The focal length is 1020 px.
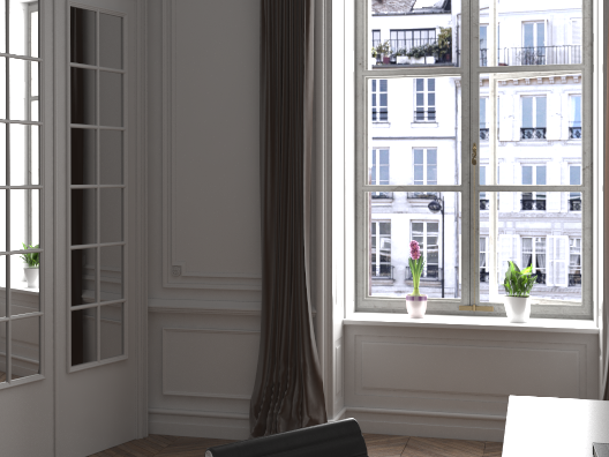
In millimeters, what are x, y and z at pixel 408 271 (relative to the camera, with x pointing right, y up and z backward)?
(944, -389, -9366)

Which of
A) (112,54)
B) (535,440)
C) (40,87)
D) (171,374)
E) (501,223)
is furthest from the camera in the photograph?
(501,223)

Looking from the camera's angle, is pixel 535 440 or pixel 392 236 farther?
pixel 392 236

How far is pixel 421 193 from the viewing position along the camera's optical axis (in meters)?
9.32

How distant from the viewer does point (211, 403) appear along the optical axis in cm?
614

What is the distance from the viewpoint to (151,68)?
241 inches

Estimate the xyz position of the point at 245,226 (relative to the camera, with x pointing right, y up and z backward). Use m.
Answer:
(-0.35, 0.01, -6.04)

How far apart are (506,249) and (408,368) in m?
3.28

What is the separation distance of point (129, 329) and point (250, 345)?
72 centimetres

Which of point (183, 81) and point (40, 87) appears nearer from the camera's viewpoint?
point (40, 87)

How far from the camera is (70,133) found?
549 centimetres

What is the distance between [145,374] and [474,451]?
6.43 ft

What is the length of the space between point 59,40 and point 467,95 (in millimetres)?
2538

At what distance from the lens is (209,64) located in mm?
6046

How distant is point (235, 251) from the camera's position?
6.06 m

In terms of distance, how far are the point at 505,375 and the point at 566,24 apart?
4071mm

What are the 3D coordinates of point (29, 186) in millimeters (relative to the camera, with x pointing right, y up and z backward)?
(-1423, 218, -5202)

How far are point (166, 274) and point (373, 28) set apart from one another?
4034mm

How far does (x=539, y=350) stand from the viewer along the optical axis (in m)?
6.05

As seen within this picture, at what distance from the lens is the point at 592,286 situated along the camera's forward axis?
6.29m

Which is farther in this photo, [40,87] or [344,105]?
[344,105]

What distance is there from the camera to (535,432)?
3.27 metres

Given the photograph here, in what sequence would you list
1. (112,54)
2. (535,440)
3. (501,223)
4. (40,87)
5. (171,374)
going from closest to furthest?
(535,440) → (40,87) → (112,54) → (171,374) → (501,223)
